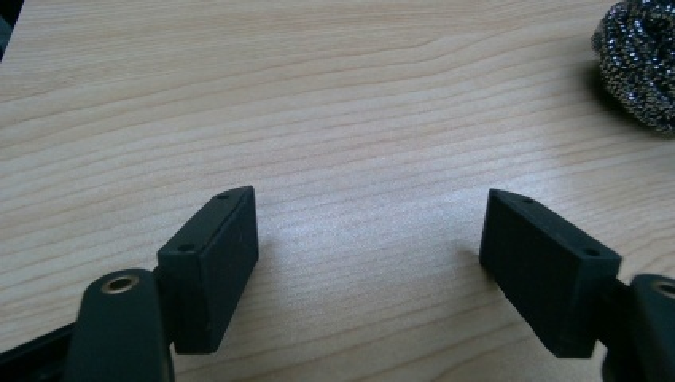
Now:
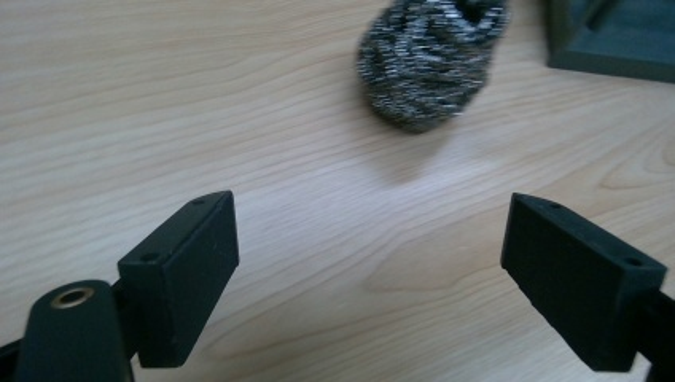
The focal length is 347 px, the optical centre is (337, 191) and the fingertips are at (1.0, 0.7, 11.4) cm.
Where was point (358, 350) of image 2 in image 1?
out of view
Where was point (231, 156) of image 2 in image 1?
[435, 146]
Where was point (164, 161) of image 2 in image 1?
[359, 145]
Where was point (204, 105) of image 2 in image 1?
[398, 86]
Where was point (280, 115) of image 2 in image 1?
[488, 103]
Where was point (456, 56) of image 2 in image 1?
out of view
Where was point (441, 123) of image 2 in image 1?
out of view
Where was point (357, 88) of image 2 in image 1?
[580, 78]
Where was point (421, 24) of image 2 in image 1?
out of view
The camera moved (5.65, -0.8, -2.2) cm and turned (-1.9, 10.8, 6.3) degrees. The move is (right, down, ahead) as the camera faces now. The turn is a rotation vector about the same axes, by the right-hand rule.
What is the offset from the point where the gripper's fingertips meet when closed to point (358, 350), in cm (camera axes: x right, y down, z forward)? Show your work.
In image 1: out of view, so can't triangulate
Depth by eye ~ 12.2 cm
Right of the camera = (x - centre x) * depth / focal length = (358 - 337) * 12.2 / 347 = 0.7 cm
Down from the camera = (y - centre y) * depth / focal length = (350 - 191) * 12.2 / 347 = 5.6 cm
From the fingertips = (right, down, depth) - fingertips = (0.7, 5.6, 12.2) - (1.0, 0.7, 11.4) = (-0.3, 4.9, 0.8) cm
Would closing now pinch that exact spot? no
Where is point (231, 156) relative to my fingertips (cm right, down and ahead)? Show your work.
In image 1: (435, 146)
Lens distortion: small
Without the rotation = (435, 146) rotated by (1.9, -10.8, -6.3) degrees = (362, 129)
Disparity in x = 362 - 231 = 131 px
Pixels from centre = 362 - 337 = 25 px
Depth = (focal length * move right - pixels from centre * move ahead) / disparity = (347 * 5.65 - 25 * (-2.2)) / 131 = (1960.55 - (-55)) / 131 = 2015.55 / 131 = 15.4 cm
Right of the camera = (x - centre x) * depth / focal length = (231 - 337) * 15.4 / 347 = -4.7 cm
Down from the camera = (y - centre y) * depth / focal length = (156 - 191) * 15.4 / 347 = -1.6 cm
From the fingertips = (right, down, depth) - fingertips = (-4.7, -1.6, 15.4) - (1.0, 0.7, 11.4) = (-5.7, -2.3, 4.0) cm
Would closing now pinch that exact spot? no
